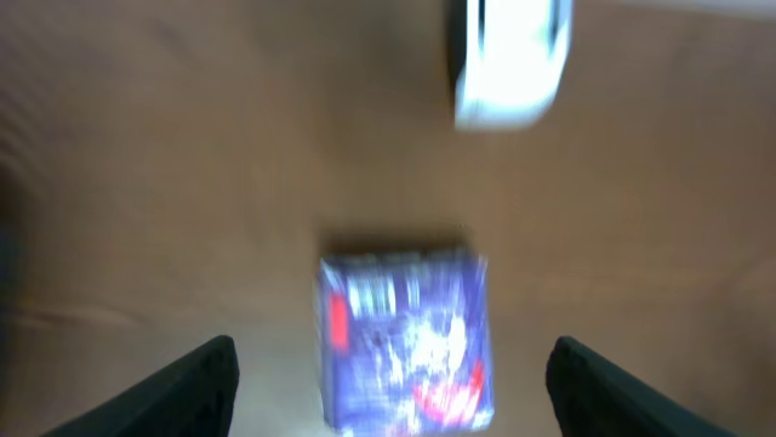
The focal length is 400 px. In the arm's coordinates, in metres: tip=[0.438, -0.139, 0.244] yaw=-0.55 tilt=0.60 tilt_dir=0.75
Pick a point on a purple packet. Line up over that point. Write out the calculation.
Purple packet: at (403, 302)
Spot straight below the gripper: (340, 296)
Gap right in the image ~ 0.046 m
Gap up in the image ~ -0.005 m
Image right, in the arm's axes = (cos(yaw), sin(yaw)) = (cos(-0.55), sin(-0.55)) = (0.853, -0.523)
Image up, in the arm's axes = (-sin(yaw), cos(yaw)) = (0.523, 0.853)
Move = gap right * image right + gap up * image up = 0.046 * (0.853, -0.523) + (-0.005) * (0.523, 0.853) = (0.037, -0.028) m
Target = tip + move = (0.438, -0.139) + (0.037, -0.028) = (0.475, -0.167) m
Length of the move = sqrt(0.037**2 + (-0.028)**2) = 0.046 m
Already lined up (within 0.02 m)? 0.046 >= 0.02, so no
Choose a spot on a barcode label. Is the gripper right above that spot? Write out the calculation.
Barcode label: at (370, 290)
Spot straight below the gripper: (340, 296)
Gap right in the image ~ 0.022 m
Gap up in the image ~ 0.004 m
Image right, in the arm's axes = (cos(yaw), sin(yaw)) = (cos(-0.55), sin(-0.55)) = (0.853, -0.523)
Image up, in the arm's axes = (-sin(yaw), cos(yaw)) = (0.523, 0.853)
Move = gap right * image right + gap up * image up = 0.022 * (0.853, -0.523) + 0.004 * (0.523, 0.853) = (0.021, -0.008) m
Target = tip + move = (0.438, -0.139) + (0.021, -0.008) = (0.459, -0.147) m
Length of the move = sqrt(0.021**2 + (-0.008)**2) = 0.022 m
Lined up (within 0.02 m)? 0.022 >= 0.02, so no
